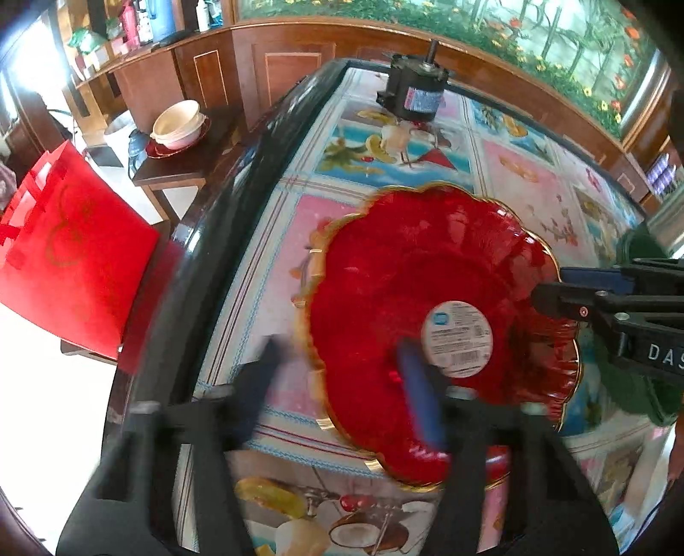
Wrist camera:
deeper of the spot at pixel x=438, y=228 and the spot at pixel x=197, y=95: The spot at pixel x=197, y=95
deeper of the spot at pixel x=532, y=270 and the spot at pixel x=532, y=164: The spot at pixel x=532, y=164
deeper of the spot at pixel x=311, y=219 and the spot at pixel x=402, y=264: The spot at pixel x=311, y=219
distance from camera to the spot at pixel x=281, y=495: 0.091 m
the spot at pixel x=311, y=219 → the spot at pixel x=532, y=270 length: 0.137 m
line length the spot at pixel x=532, y=164 to the spot at pixel x=402, y=264: 0.233 m
